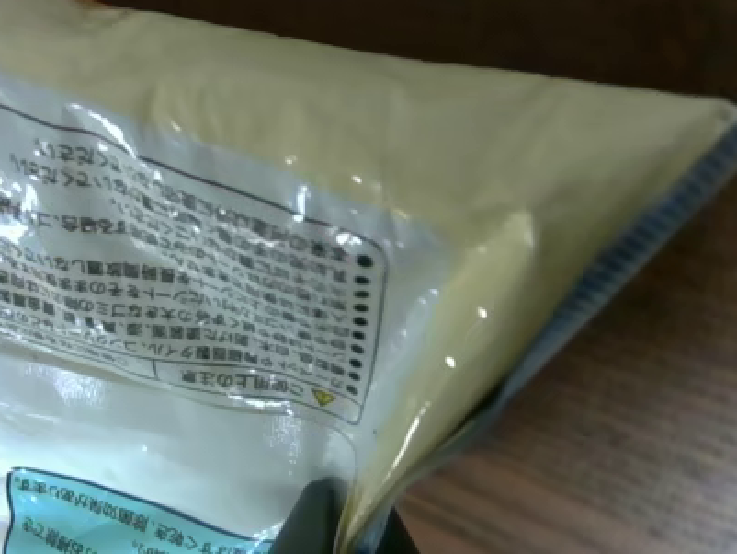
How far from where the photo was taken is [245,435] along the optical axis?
105 millimetres

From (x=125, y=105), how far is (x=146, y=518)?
7.5 cm

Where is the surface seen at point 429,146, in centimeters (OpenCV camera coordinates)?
(0.9, -1.9, 8.6)

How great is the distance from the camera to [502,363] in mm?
89

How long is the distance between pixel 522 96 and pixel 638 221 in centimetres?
2.3

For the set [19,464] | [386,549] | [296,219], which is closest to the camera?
[386,549]

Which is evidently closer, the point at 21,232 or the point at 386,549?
the point at 386,549

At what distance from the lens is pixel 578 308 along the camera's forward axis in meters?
0.09

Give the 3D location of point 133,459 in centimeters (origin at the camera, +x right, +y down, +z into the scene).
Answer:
(-4.4, 3.4, 10.9)

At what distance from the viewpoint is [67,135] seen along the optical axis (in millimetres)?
94

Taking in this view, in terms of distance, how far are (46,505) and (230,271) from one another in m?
0.06

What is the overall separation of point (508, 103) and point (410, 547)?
2.31 inches

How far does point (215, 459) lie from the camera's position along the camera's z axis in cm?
10.7

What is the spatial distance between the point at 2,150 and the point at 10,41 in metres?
0.02

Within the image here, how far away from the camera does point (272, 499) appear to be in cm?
10.6

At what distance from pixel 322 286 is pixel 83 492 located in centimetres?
6.5

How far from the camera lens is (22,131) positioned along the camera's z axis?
95 mm

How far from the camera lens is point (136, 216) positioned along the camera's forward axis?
0.10m

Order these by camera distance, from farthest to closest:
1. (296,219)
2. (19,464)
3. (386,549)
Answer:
(19,464) > (296,219) > (386,549)

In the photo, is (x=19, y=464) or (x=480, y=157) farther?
(x=19, y=464)

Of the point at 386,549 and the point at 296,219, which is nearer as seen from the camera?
the point at 386,549

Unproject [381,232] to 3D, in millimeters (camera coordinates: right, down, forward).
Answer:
(2, -6, 89)

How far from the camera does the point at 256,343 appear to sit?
10.0 cm
